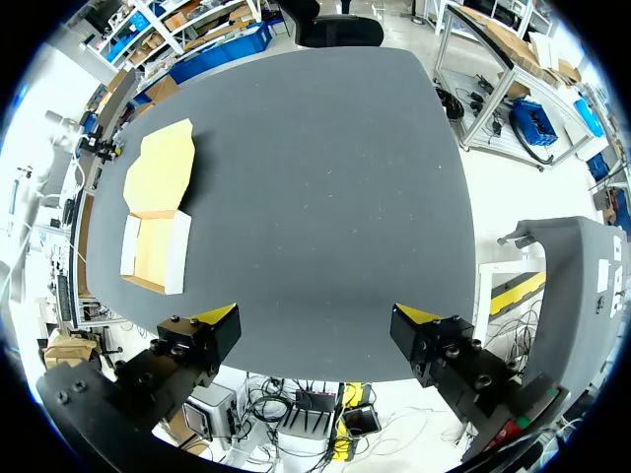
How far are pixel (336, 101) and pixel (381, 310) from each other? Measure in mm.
353 mm.

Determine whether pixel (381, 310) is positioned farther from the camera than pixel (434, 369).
Yep.

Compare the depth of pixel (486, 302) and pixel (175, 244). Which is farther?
Pixel (486, 302).

